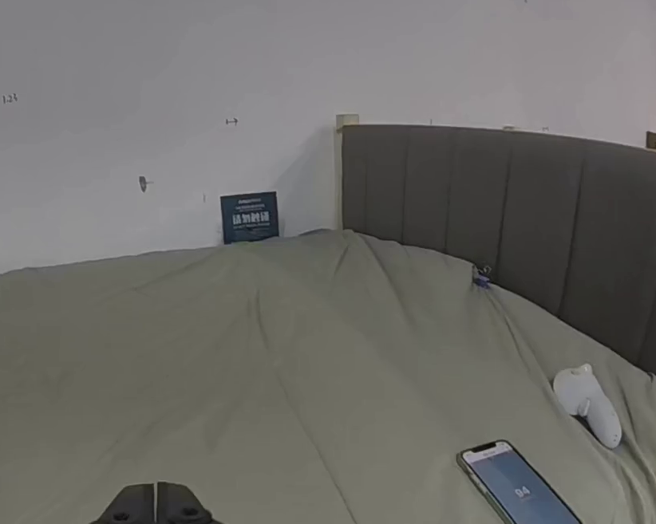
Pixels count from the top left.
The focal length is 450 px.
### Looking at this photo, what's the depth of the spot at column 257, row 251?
The range from the camera to the spot at column 257, row 251 is 110.9 centimeters.

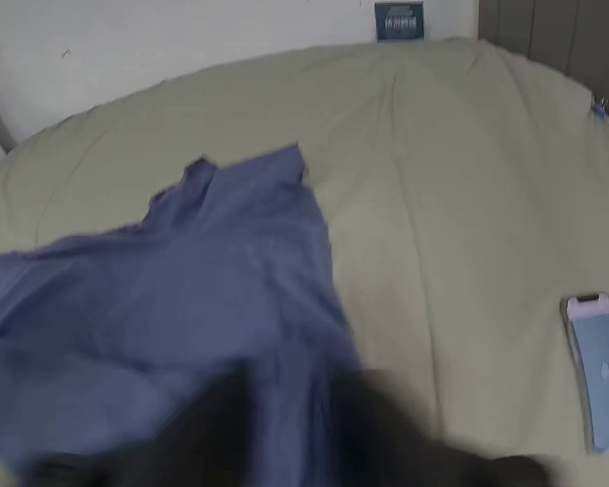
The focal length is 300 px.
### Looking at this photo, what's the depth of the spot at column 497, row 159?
The range from the camera to the spot at column 497, row 159 is 32.8 centimeters.

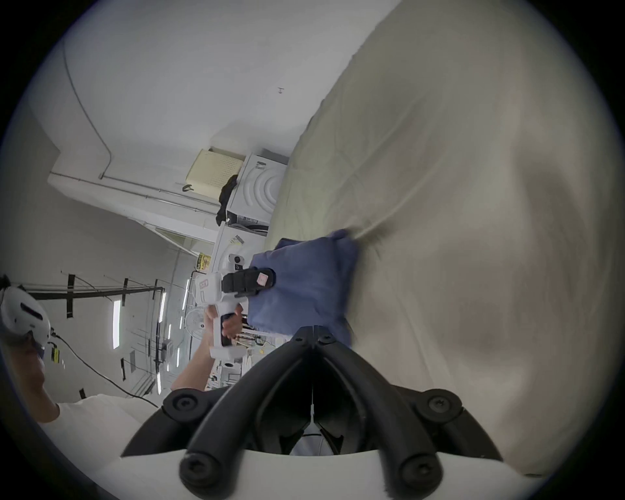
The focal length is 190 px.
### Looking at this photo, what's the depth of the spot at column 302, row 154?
The range from the camera to the spot at column 302, row 154 is 79.3 centimeters.

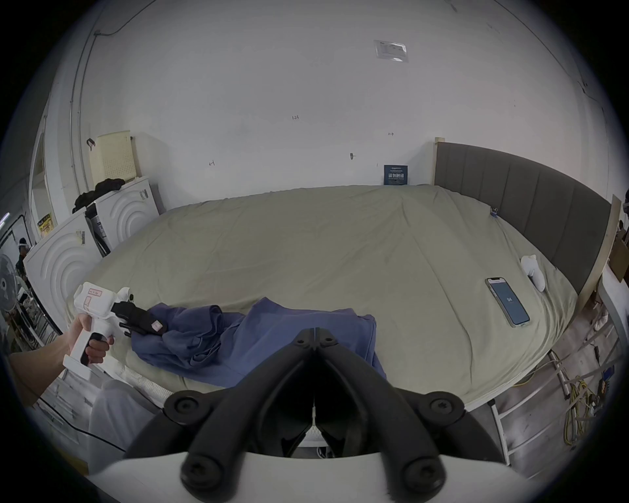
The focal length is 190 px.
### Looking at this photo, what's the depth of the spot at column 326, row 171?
The range from the camera to the spot at column 326, row 171 is 115.1 centimeters.

